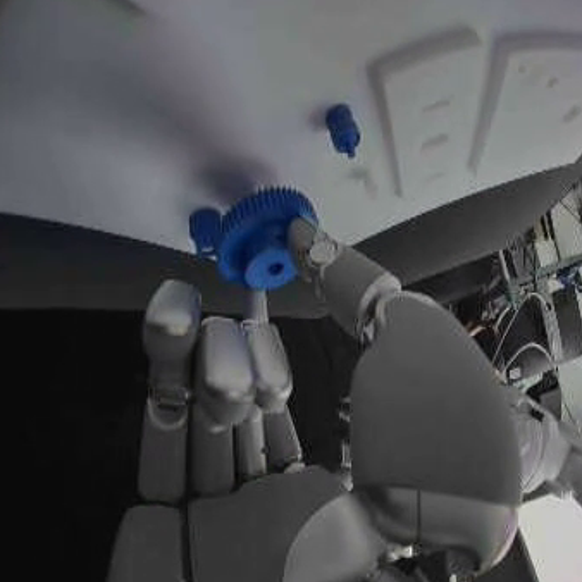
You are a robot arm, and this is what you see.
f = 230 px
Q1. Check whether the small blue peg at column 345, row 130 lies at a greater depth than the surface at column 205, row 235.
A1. No.

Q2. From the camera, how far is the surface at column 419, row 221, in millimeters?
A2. About 252 mm.

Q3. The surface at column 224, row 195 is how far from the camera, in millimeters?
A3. Roughly 141 mm.

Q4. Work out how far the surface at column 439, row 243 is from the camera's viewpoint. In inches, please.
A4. The surface at column 439, row 243 sits about 13.4 in away.

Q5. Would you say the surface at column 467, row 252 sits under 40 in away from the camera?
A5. Yes.

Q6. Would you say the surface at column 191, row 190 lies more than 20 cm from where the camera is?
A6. No.

